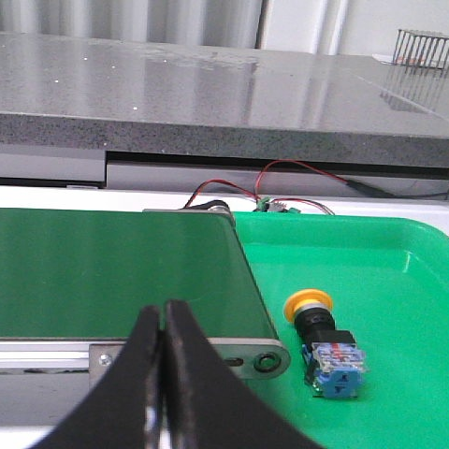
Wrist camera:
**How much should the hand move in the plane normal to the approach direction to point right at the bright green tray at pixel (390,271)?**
The gripper should go 22.2 cm right and 14.3 cm down.

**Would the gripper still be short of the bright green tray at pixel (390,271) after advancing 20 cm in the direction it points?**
Yes

